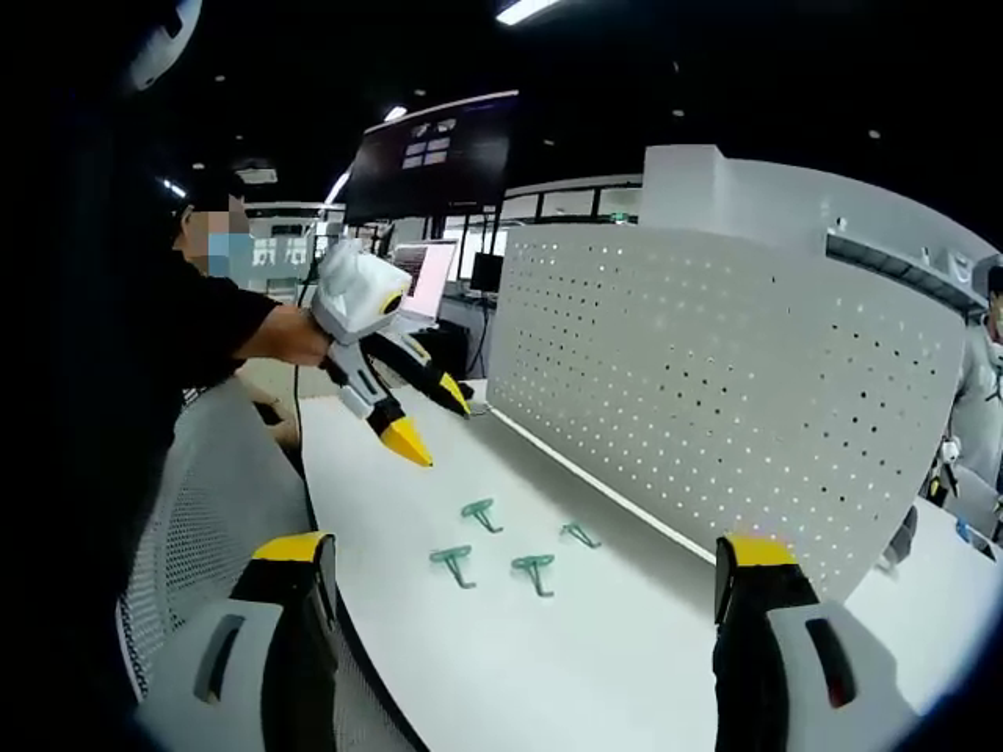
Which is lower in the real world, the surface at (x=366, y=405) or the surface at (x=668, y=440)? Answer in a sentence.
Of the surface at (x=366, y=405) and the surface at (x=668, y=440), the surface at (x=668, y=440) is lower.
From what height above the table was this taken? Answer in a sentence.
The lens's height over the table is 0.277 meters.
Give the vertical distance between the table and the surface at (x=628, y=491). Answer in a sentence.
Relative to the table, the height of the surface at (x=628, y=491) is 0.025 meters.
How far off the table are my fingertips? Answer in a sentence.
The tool tip's height over the table is 0.186 meters.
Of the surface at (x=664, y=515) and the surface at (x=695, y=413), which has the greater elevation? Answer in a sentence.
Of the surface at (x=664, y=515) and the surface at (x=695, y=413), the surface at (x=695, y=413) is higher.
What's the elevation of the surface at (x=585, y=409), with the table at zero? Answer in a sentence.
The surface at (x=585, y=409) is 0.104 meters above the table.
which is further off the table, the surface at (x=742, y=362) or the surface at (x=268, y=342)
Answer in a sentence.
The one that's higher is the surface at (x=742, y=362).
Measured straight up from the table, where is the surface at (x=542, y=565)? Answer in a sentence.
Measured up from the table, the surface at (x=542, y=565) is at 0.000 meters.
